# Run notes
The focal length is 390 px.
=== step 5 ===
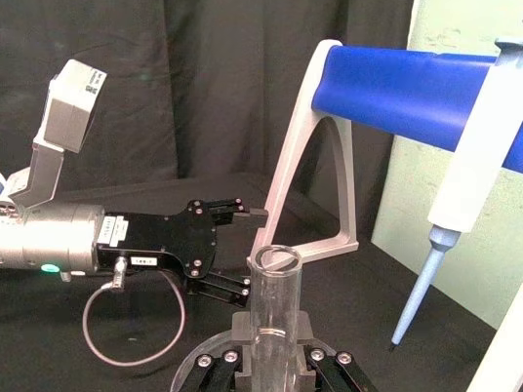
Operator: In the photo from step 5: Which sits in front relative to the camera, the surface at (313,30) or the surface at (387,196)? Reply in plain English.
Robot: Should be the surface at (313,30).
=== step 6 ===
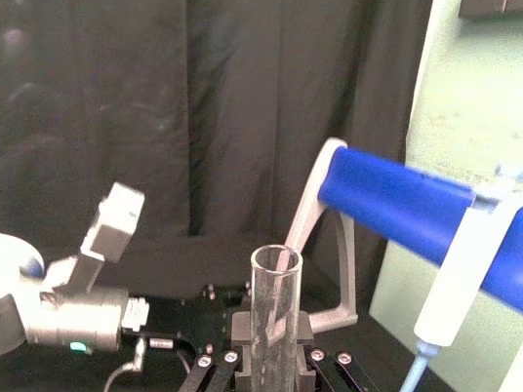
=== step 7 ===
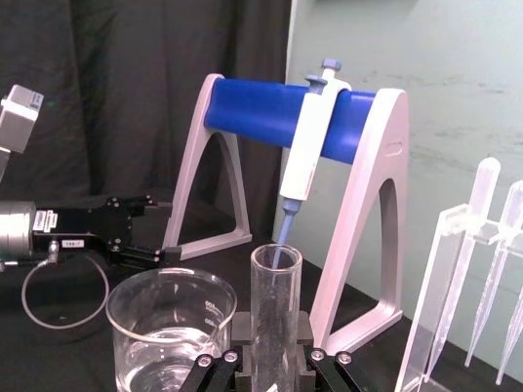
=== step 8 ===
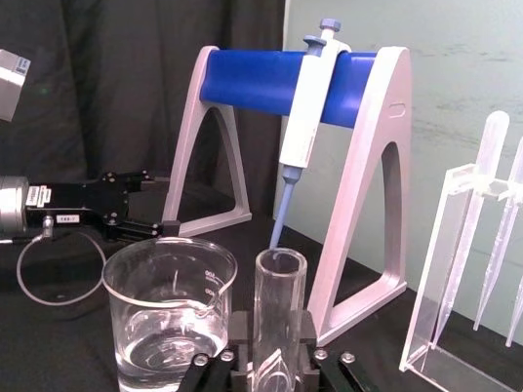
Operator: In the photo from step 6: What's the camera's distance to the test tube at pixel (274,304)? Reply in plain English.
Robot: Approximately 0.127 m.
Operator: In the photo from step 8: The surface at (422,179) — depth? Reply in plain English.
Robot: That's 0.774 m.
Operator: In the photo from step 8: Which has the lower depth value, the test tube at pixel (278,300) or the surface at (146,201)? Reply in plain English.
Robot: The test tube at pixel (278,300) is closer to the camera.
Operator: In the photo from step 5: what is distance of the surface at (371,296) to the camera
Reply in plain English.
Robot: Close to 0.463 m.
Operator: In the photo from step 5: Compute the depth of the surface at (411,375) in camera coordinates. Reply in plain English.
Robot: Around 0.359 m.
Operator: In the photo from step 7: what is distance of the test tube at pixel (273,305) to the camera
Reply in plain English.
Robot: I'd estimate 0.129 m.
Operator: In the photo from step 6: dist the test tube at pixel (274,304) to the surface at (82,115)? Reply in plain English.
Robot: That's roughly 0.658 m.
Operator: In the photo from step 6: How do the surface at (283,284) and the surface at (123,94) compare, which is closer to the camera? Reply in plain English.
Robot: The surface at (283,284) is closest.
